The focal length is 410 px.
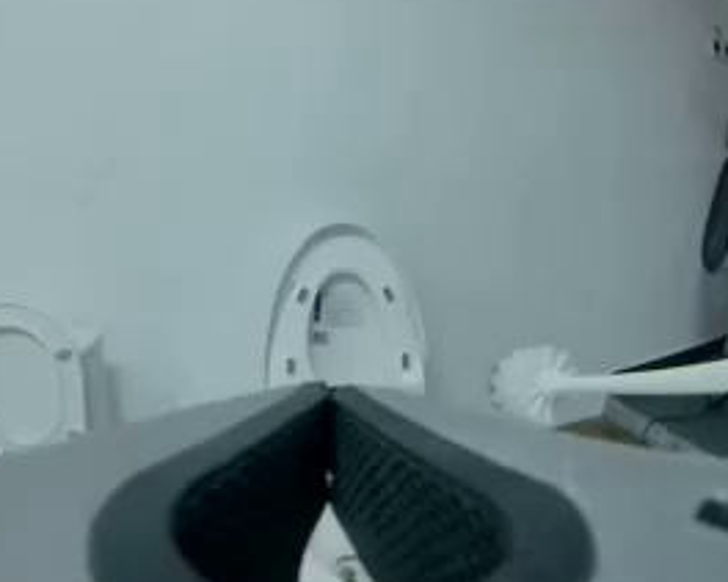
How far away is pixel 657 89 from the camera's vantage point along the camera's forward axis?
1.423m

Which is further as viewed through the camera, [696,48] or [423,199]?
[696,48]

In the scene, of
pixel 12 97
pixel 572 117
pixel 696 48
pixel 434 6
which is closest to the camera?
pixel 12 97

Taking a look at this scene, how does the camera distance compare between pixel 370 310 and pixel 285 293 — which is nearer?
pixel 285 293

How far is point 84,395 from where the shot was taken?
0.896 m

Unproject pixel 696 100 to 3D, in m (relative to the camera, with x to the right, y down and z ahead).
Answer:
(1.558, -0.776, 1.509)

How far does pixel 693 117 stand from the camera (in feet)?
4.986

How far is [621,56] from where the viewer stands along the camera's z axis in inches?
52.55

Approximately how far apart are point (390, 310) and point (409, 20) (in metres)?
0.871

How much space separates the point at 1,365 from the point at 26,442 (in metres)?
0.204

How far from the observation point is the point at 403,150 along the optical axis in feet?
3.885

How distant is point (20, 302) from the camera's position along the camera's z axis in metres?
1.003

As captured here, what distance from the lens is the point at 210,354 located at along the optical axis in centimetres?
119.2

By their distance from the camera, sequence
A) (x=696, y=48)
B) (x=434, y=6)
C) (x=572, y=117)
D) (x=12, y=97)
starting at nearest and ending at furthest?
(x=12, y=97) < (x=434, y=6) < (x=572, y=117) < (x=696, y=48)

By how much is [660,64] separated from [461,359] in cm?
148.5

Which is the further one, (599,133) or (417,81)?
(599,133)

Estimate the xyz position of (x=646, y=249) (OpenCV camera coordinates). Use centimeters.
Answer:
(116.9, -11.9, 156.7)

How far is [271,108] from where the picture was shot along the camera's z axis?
1053 mm

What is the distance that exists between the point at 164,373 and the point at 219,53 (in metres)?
0.941

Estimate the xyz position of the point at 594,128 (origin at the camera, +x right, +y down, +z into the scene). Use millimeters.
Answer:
(869, -562, 1362)

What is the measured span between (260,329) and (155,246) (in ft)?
1.247

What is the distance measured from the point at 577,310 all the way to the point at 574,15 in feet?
3.643

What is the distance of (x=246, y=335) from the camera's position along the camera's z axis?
1204 mm
